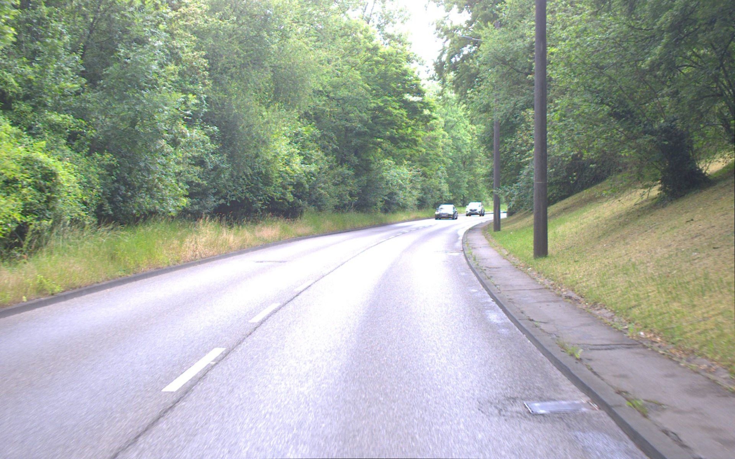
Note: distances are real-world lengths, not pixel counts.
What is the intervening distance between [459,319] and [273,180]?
32979 mm

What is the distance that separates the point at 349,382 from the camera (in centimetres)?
1116

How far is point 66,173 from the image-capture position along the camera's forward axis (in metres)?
24.0

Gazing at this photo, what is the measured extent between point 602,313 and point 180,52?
60.6 feet

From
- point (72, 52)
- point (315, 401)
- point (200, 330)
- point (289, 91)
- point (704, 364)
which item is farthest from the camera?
point (289, 91)

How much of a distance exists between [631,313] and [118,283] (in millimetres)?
10006

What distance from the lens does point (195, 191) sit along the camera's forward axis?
3744cm

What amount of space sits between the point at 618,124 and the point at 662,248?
803 centimetres

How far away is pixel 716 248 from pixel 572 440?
39.5 ft

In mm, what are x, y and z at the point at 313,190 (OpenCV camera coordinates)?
(-2641, -1757, 66877)

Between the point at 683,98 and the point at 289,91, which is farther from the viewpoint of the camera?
the point at 289,91

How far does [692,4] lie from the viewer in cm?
2864

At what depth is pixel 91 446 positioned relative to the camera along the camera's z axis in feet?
26.9

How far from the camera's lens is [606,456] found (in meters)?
7.95

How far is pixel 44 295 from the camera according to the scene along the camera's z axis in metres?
19.2

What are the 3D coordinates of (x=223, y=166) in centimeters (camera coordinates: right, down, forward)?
(-454, -186, 4202)

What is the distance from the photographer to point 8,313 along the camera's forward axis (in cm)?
1689

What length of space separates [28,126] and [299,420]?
19.3 m

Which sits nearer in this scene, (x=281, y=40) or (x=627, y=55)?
(x=627, y=55)

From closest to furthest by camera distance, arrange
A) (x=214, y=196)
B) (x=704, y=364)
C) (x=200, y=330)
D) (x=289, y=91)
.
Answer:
(x=704, y=364)
(x=200, y=330)
(x=214, y=196)
(x=289, y=91)

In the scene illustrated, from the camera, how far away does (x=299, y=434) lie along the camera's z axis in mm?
8672

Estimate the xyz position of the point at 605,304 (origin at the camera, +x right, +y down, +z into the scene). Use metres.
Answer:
(3.31, 1.10, 18.08)
